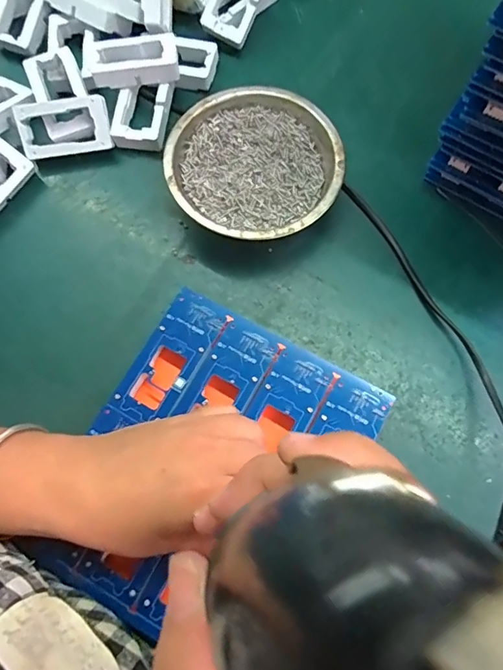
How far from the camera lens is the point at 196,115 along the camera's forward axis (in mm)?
346

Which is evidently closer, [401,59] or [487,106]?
[487,106]

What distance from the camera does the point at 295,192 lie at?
0.34m

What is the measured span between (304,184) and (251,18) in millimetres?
172

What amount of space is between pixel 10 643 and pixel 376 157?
1.295ft

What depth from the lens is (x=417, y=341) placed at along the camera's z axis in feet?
1.09

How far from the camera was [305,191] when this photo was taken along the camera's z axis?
0.34 m

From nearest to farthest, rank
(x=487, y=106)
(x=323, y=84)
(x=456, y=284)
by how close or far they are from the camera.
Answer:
(x=487, y=106), (x=456, y=284), (x=323, y=84)

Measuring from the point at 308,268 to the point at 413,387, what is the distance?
0.378ft

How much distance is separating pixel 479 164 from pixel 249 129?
0.17 meters

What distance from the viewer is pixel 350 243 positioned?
35.9 centimetres

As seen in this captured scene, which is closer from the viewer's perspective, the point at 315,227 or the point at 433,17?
the point at 315,227

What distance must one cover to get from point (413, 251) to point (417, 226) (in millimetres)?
23

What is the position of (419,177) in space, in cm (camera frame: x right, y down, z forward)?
(13.5, -12.6, 36.8)

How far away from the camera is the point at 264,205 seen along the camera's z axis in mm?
341

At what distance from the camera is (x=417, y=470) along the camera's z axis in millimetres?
304

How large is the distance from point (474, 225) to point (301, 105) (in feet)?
0.54

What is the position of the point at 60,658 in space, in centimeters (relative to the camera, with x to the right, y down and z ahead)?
(-7.5, 12.7, 18.1)

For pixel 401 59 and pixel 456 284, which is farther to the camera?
pixel 401 59

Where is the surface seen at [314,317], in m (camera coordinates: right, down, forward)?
(0.047, -0.013, 0.339)

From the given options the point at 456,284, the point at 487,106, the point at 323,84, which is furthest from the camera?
the point at 323,84

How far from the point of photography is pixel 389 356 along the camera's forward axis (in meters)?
0.33

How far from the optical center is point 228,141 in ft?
1.16
